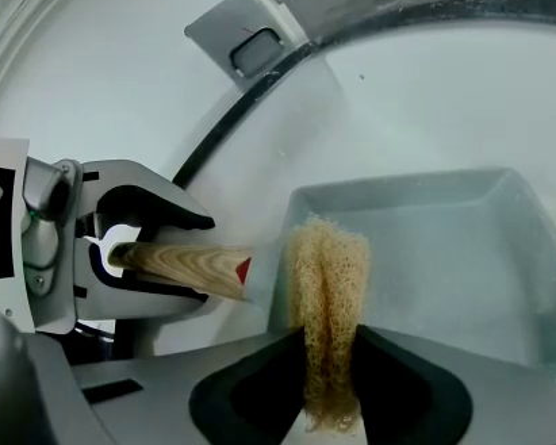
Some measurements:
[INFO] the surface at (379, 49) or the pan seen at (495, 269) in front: pan seen at (495, 269)
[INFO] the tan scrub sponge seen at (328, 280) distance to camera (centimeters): 9.4
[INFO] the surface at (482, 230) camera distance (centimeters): 11.1
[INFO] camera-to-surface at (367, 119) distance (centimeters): 20.5
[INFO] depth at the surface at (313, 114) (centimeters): 22.0
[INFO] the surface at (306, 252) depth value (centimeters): 10.3
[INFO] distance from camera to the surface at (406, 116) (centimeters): 16.5
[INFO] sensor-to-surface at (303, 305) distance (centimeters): 9.4
